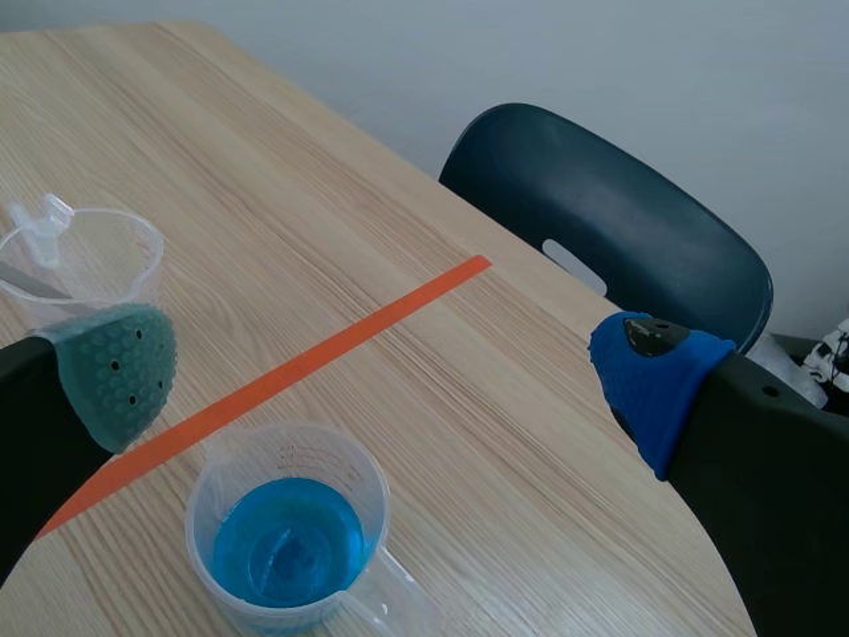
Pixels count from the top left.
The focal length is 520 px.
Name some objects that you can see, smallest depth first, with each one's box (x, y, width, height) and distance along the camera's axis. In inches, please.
- clear plastic measuring cup: [184, 425, 254, 212]; 9.1 in
- orange tape strip: [40, 256, 451, 280]; 12.6 in
- clear plastic measuring cup: [0, 195, 163, 134]; 14.3 in
- dark teal chair: [439, 104, 334, 248]; 23.1 in

